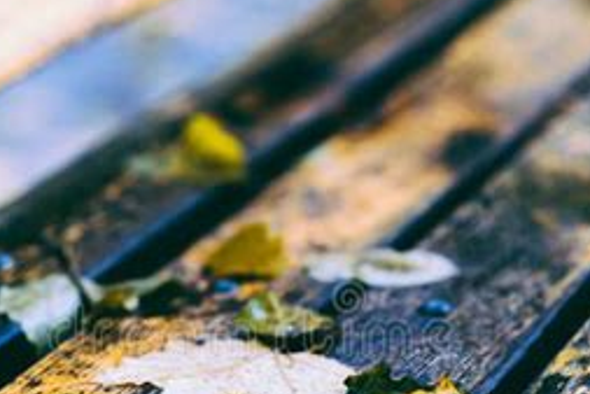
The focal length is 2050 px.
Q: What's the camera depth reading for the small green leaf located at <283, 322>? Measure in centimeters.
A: 69 centimetres.
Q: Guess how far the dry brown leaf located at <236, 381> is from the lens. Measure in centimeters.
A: 66 centimetres.
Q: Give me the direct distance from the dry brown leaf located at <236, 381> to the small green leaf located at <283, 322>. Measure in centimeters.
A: 4 centimetres.
